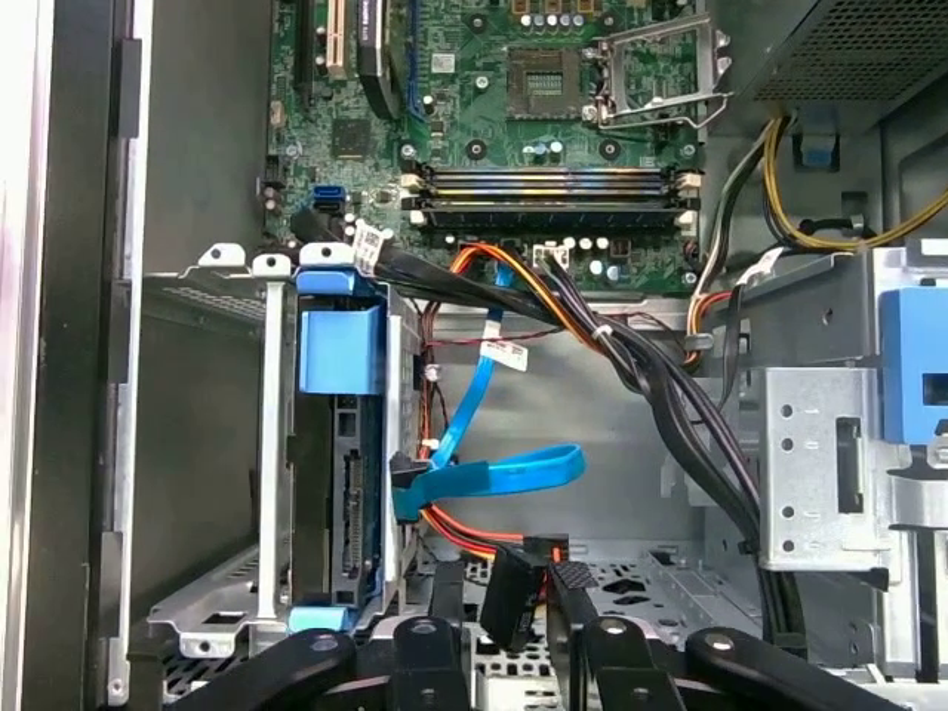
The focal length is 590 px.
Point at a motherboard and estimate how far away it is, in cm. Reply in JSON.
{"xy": [436, 122], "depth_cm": 33.0}
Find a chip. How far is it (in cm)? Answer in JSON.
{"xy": [350, 132], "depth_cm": 33.3}
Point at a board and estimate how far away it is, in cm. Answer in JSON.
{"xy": [471, 48], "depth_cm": 33.5}
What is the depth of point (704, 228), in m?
0.328
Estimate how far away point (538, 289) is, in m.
0.273
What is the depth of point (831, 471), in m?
0.174
